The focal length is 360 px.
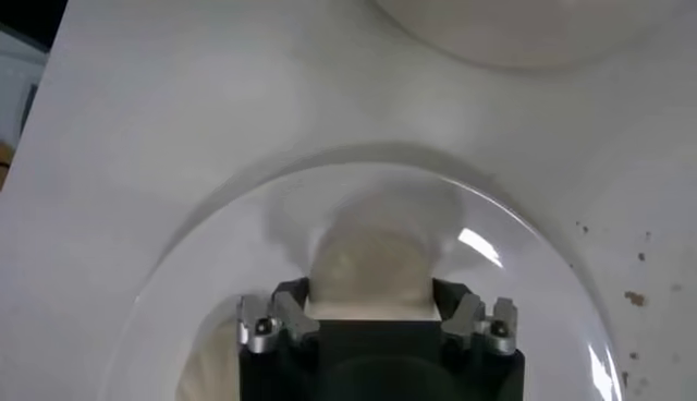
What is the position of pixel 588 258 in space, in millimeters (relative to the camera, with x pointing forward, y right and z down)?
(254, 169, 41)

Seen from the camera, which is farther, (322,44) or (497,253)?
(322,44)

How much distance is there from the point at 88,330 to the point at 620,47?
0.434m

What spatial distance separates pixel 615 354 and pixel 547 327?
2.35 inches

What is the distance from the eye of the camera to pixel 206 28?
0.856 ft

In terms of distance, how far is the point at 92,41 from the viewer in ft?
0.841

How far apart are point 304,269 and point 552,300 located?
16.7 centimetres

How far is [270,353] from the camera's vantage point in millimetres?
142

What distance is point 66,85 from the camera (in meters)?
0.252

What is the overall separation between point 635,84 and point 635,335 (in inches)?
7.27

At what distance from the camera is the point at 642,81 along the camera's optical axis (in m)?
0.269

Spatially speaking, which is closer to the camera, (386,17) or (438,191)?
(438,191)

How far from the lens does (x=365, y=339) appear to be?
0.152 meters

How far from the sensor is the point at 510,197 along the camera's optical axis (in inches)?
10.08

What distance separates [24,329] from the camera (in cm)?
23.4

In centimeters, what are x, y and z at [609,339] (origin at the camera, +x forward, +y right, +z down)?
(24.9, 18.1, 9.7)

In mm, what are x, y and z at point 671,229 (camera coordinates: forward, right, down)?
(258, 233, 20)

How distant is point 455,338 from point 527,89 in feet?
0.664

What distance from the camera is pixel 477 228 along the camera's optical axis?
9.40 inches

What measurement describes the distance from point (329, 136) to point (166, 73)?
127 mm
